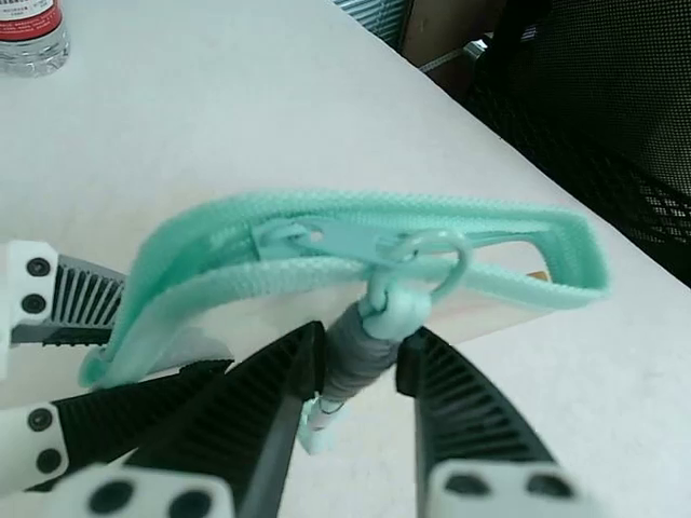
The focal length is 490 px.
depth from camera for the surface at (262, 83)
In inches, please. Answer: approximately 17.0 in
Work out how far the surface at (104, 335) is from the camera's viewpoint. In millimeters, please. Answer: approximately 157 mm
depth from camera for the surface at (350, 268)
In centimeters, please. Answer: approximately 10.8 cm
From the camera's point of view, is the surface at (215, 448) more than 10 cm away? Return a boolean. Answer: false
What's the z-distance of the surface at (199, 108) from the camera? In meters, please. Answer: approximately 0.398 m
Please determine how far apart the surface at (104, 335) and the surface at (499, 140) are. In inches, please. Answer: approximately 16.0 in
